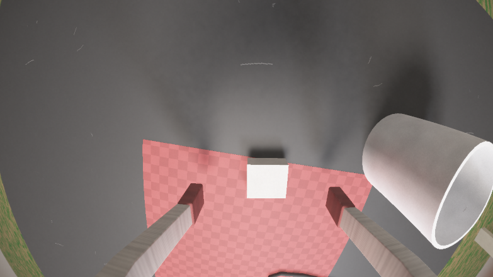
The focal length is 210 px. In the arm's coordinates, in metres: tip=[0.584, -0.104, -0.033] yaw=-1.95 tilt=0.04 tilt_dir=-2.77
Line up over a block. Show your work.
Block: at (267, 177)
Going straight down, the gripper lands at: (265, 187)
Error right in the image ≈ 0.001 m
Error up in the image ≈ 0.008 m
Image right, in the arm's axes = (cos(yaw), sin(yaw)) = (cos(-1.95), sin(-1.95)) = (-0.370, -0.929)
Image up, in the arm's axes = (-sin(yaw), cos(yaw)) = (0.929, -0.370)
Move = error right × image right + error up × image up = 0.001 × (-0.370, -0.929) + 0.008 × (0.929, -0.370) = (0.007, -0.004) m
Target = tip + move = (0.584, -0.104) + (0.007, -0.004) = (0.591, -0.108) m
Length of the move = √(0.007² + (-0.004)²) = 0.008 m
Lined up already (within 0.02 m)? 0.008 < 0.02, so yes
